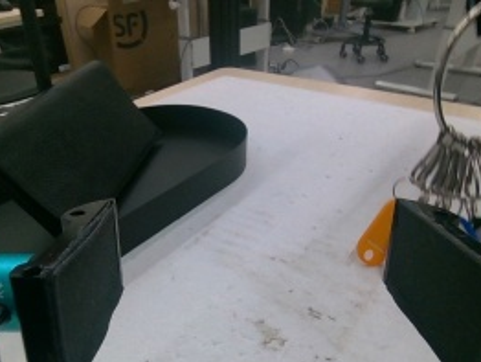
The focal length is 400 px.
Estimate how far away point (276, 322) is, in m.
0.219
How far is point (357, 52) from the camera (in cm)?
330.3
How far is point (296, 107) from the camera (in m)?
0.512
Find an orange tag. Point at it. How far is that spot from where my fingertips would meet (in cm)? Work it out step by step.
Where the fingertips would meet: pixel (255, 242), depth ~ 11.2 cm
Orange tag: pixel (373, 241), depth ~ 25.5 cm
Ahead = object depth - fingertip depth = 25.5 - 11.2 = 14.3 cm
Right of the fingertips ~ 9.0 cm
Down from the fingertips ~ 0.8 cm
Distance = sqrt(ahead**2 + right**2 + down**2) = sqrt(14.3**2 + 9.0**2 + 0.8**2) = 16.9 cm
